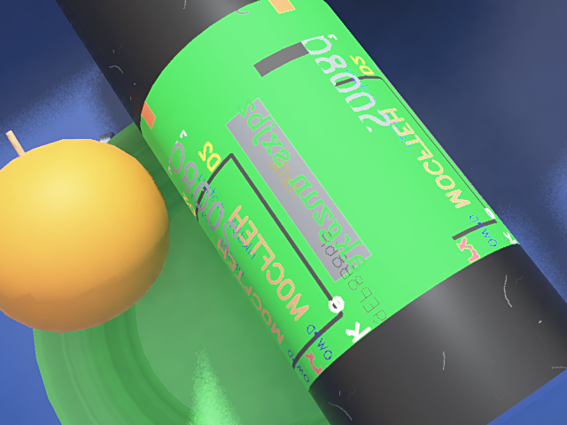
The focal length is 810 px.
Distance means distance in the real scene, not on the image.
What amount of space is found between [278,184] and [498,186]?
208mm

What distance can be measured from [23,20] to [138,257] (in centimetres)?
23.9

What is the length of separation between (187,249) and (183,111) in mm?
113

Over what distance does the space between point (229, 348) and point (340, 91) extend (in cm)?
15.6

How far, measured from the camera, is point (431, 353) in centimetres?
23.6

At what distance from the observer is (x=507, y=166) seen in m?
0.434

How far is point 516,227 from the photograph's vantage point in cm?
42.7

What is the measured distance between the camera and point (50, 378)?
34.8 cm

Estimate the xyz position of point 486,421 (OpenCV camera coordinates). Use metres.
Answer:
(0.057, 0.059, 0.228)

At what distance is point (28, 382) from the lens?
1.411ft

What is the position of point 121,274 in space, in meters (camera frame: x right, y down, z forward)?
(-0.058, 0.023, 0.292)

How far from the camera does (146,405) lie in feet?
1.200

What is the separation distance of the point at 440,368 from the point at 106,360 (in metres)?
0.180

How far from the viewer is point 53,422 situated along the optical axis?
425 mm

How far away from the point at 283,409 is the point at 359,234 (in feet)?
0.515

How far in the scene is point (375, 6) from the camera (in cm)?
45.6

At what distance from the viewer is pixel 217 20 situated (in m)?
0.277

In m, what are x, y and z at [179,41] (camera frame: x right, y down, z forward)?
(-0.036, -0.059, 0.279)
